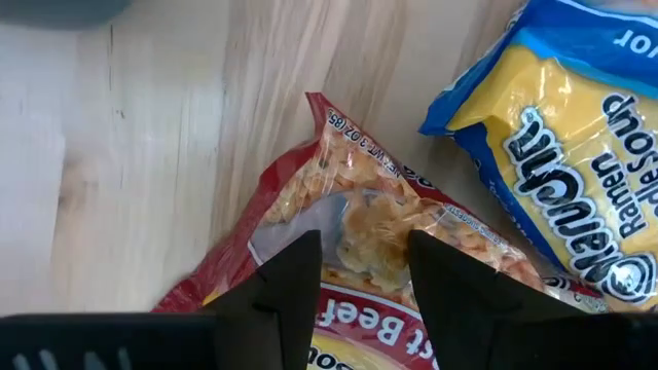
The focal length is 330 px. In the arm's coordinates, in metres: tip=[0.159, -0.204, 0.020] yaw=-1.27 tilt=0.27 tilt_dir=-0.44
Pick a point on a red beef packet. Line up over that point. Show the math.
Red beef packet: at (360, 220)
Spot straight below the gripper: (362, 246)
Offset right in the image ≈ -0.001 m
Offset up in the image ≈ 0.009 m
Image right, in the arm's axes = (cos(yaw), sin(yaw)) = (cos(-1.27), sin(-1.27)) = (0.296, -0.955)
Image up, in the arm's axes = (-sin(yaw), cos(yaw)) = (0.955, 0.296)
Move = offset right · image right + offset up · image up = -0.001 · (0.296, -0.955) + 0.009 · (0.955, 0.296) = (0.008, 0.004) m
New position = tip + move = (0.159, -0.204) + (0.008, 0.004) = (0.167, -0.200) m
Distance to move = √(0.008² + 0.004²) = 0.009 m
Lined up before the move (within 0.02 m)? 0.009 < 0.02, so yes
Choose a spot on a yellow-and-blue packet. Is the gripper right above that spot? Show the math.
Yellow-and-blue packet: at (560, 165)
Spot straight below the gripper: (362, 246)
Offset right in the image ≈ 0.066 m
Offset up in the image ≈ 0.026 m
Image right, in the arm's axes = (cos(yaw), sin(yaw)) = (cos(-1.27), sin(-1.27)) = (0.296, -0.955)
Image up, in the arm's axes = (-sin(yaw), cos(yaw)) = (0.955, 0.296)
Move = offset right · image right + offset up · image up = 0.066 · (0.296, -0.955) + 0.026 · (0.955, 0.296) = (0.044, -0.055) m
New position = tip + move = (0.159, -0.204) + (0.044, -0.055) = (0.203, -0.259) m
Distance to move = √(0.044² + (-0.055)²) = 0.070 m
Lined up (within 0.02 m)? 0.070 ≥ 0.02, so no
